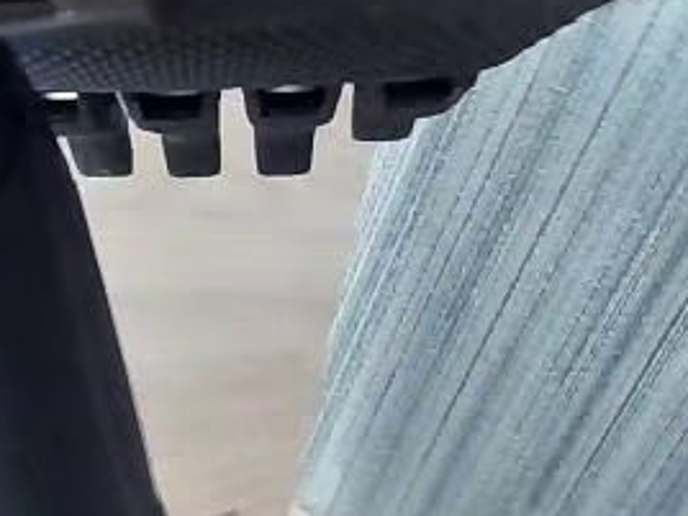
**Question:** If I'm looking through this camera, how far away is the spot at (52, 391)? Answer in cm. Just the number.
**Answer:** 5.3

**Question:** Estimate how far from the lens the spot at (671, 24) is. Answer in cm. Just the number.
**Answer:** 62.9

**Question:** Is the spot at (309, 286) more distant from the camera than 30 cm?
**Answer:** Yes.

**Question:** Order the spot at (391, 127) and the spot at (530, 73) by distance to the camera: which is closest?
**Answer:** spot at (391, 127)

